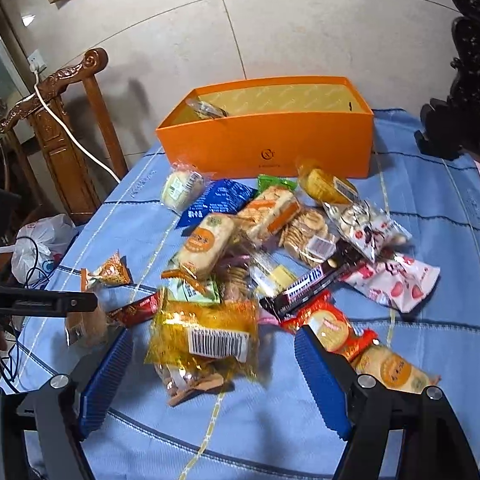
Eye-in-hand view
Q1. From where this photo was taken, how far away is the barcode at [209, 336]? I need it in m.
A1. Approximately 0.21 m

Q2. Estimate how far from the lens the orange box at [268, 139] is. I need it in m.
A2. Approximately 0.34 m

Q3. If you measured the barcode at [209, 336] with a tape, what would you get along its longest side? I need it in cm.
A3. Approximately 5 cm

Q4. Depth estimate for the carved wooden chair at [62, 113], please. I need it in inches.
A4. Approximately 22 in

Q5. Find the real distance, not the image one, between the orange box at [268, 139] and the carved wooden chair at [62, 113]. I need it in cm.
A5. Approximately 60 cm

